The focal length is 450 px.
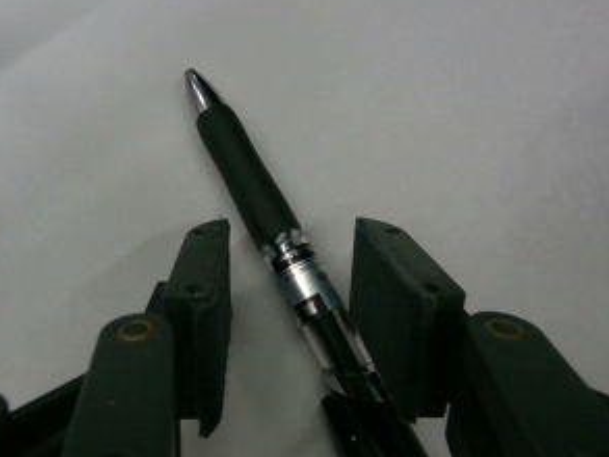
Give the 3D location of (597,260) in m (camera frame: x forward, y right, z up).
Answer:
(0.126, 0.076, -0.008)

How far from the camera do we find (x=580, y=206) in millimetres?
131

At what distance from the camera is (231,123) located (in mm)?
115

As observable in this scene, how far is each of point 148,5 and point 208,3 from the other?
19 millimetres

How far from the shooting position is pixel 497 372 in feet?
0.192

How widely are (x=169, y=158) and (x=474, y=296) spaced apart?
8.7 centimetres

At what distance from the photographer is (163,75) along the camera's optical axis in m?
0.129

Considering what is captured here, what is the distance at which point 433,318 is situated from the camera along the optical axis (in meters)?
0.068

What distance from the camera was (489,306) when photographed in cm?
11.8

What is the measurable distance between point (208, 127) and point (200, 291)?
2.51 inches

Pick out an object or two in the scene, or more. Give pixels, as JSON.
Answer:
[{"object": "chrome band", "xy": [302, 281]}]

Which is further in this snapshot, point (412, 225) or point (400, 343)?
point (412, 225)

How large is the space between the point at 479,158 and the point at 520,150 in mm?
13

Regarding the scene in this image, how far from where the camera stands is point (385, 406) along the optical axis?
0.093m

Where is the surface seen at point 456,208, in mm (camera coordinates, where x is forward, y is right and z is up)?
(126, 40, 5)

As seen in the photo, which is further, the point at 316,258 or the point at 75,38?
the point at 75,38

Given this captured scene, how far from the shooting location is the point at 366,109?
0.133 m

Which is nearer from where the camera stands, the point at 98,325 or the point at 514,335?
the point at 514,335
